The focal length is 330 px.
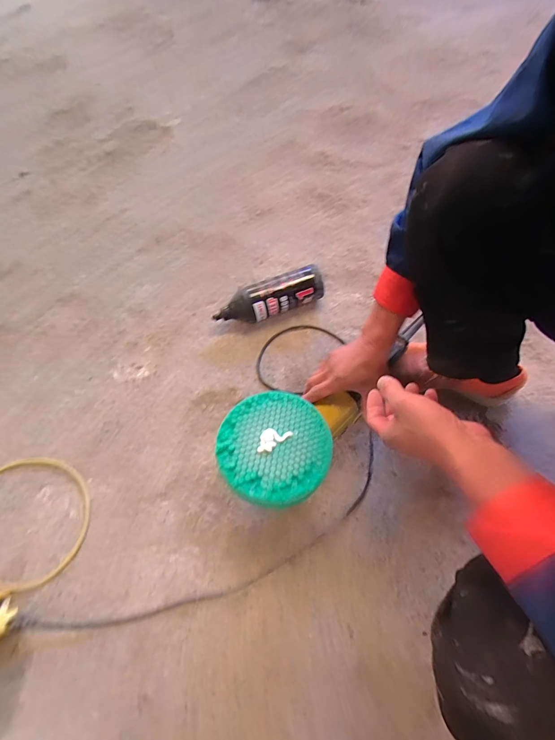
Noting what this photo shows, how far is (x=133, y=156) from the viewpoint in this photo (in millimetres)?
1033

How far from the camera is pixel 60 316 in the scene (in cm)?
80.4

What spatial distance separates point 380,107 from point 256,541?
143.0cm

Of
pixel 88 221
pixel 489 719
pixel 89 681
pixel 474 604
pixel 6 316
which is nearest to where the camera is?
pixel 489 719

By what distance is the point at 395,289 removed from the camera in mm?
493

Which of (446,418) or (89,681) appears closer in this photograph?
(446,418)

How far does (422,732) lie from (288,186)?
1.221 meters

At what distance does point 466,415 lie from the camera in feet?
2.253

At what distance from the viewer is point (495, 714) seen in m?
0.244

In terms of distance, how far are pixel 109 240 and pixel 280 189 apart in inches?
20.34

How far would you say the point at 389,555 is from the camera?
0.573 metres

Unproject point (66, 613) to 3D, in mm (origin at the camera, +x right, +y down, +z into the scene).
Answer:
(-350, 402, 547)

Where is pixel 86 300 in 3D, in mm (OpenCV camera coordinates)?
(-474, -172, 821)

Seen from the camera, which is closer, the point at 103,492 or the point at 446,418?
the point at 446,418

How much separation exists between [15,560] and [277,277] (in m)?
0.726

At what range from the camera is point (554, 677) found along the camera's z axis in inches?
9.58

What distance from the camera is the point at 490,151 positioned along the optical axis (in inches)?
11.03

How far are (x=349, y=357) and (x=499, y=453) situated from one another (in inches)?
10.53

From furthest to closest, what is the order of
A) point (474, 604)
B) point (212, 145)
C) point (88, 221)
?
point (212, 145)
point (88, 221)
point (474, 604)

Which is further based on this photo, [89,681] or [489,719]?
[89,681]

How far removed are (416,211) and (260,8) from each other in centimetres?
187.2

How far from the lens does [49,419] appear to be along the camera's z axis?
68.8 cm

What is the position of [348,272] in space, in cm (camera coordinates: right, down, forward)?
(18.1, -25.1, 85.1)
